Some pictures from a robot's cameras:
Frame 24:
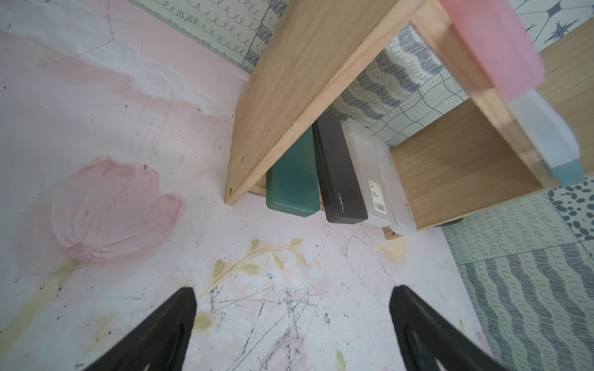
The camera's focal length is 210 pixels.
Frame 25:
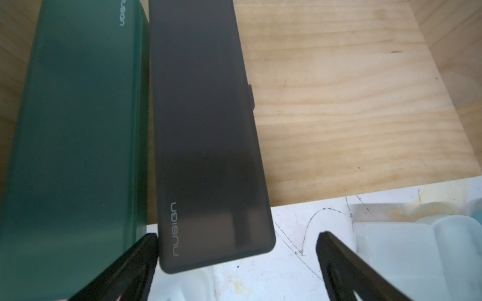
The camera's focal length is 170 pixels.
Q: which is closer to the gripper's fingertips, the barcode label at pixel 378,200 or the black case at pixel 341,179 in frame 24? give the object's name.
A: the black case
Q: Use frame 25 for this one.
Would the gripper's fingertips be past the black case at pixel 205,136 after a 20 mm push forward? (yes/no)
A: no
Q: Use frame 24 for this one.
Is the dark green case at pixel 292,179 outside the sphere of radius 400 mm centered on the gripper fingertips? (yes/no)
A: no
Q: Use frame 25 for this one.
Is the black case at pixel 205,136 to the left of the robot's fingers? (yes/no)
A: yes
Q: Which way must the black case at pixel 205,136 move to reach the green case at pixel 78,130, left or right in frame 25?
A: left
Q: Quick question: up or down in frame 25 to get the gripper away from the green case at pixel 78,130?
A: down
